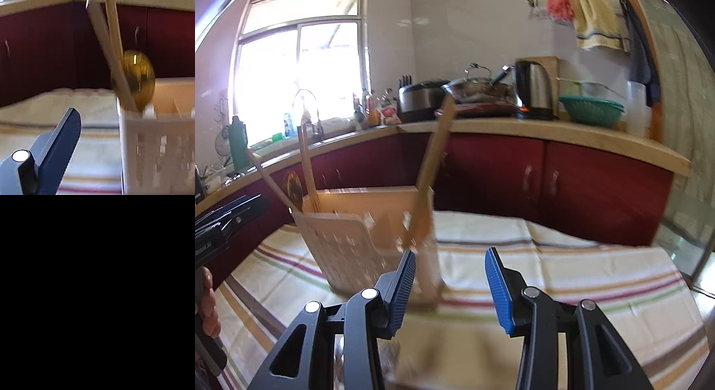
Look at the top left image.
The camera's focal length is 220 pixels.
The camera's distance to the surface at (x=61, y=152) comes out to 0.097 meters.
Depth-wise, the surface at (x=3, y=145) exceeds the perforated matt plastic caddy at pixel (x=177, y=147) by 0.167 meters.
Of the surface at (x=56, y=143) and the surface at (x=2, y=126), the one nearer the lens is the surface at (x=56, y=143).
